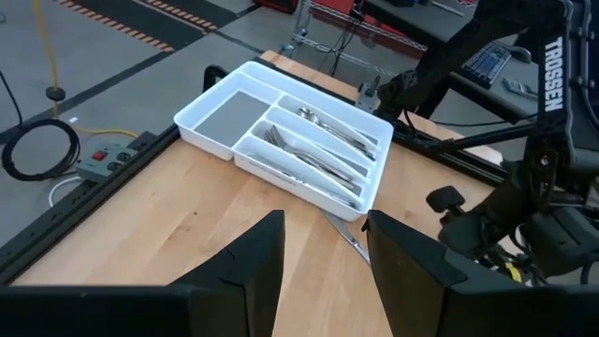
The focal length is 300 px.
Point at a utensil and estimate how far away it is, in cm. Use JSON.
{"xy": [273, 137], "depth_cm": 59.6}
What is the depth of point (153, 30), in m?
2.515
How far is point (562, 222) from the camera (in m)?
0.361
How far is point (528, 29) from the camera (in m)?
0.403
